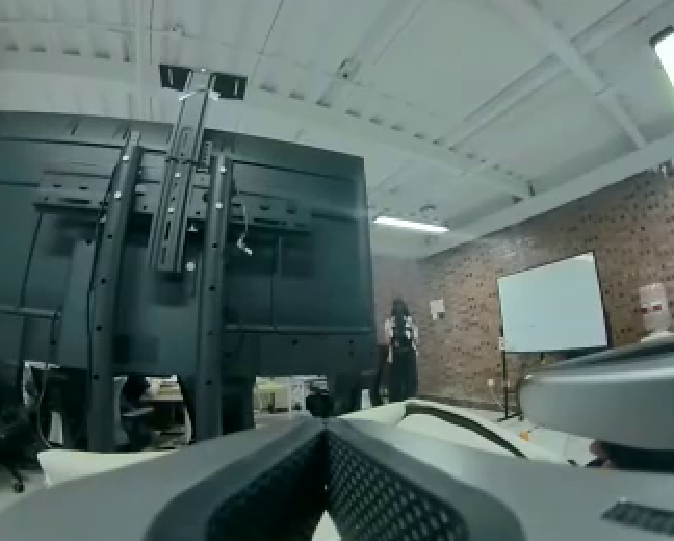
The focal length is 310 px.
Input: Depth check: which is nearer the camera, the surface at (78,94) or the surface at (198,13)?
Output: the surface at (198,13)
Input: What's the distance between the surface at (198,13) and the surface at (63,398) in meters?
Output: approximately 2.37 m
Input: Tell me the distance between the camera and the surface at (335,159). Answer in meters.
Output: approximately 1.03 m
Input: Between the surface at (577,177) and the surface at (78,94), how far is it in meters?
Output: approximately 5.44 m
Input: Find the distance between the surface at (63,398) and the camera. Answer in meters.
Output: approximately 1.22 m
Input: The surface at (577,177) — depth in meters?
Output: approximately 3.38 m
Input: In three-dimensional space, how far apart are the surface at (73,61) and the surface at (335,159) in meters?
Output: approximately 2.24 m
